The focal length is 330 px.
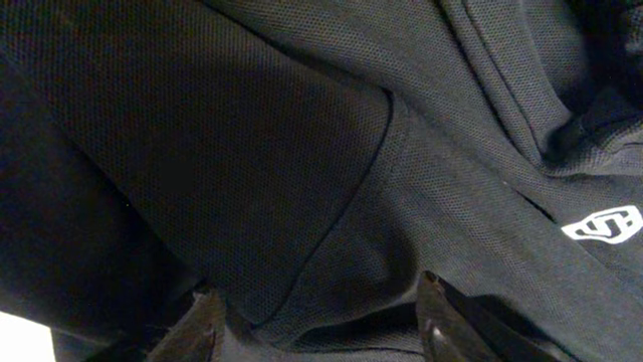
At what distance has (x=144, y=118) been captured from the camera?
0.078 metres

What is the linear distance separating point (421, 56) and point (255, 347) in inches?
3.87

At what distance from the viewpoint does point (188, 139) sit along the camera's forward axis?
0.082 meters

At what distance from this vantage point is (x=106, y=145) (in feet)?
0.256

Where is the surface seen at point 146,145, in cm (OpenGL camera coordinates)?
(-4.2, 0.8, -8.0)

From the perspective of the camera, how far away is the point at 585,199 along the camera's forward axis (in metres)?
0.109

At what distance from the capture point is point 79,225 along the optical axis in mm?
80

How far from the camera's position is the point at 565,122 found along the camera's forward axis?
0.330 ft

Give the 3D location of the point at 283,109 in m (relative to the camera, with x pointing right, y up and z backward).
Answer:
(-0.009, 0.018, -0.085)

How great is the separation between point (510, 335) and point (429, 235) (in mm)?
43

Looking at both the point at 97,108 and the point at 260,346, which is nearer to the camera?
the point at 97,108

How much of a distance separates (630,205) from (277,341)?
0.125 metres

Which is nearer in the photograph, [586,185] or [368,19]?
[368,19]

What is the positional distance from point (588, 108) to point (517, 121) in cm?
2.2

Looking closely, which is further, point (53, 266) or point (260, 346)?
point (260, 346)

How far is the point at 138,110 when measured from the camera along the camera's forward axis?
7.8 cm

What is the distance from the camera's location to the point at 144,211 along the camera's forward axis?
8.3cm

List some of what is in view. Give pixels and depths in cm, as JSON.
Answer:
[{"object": "small white logo", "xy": [603, 226], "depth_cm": 11.5}, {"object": "black garment", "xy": [251, 131], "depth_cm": 8.5}]
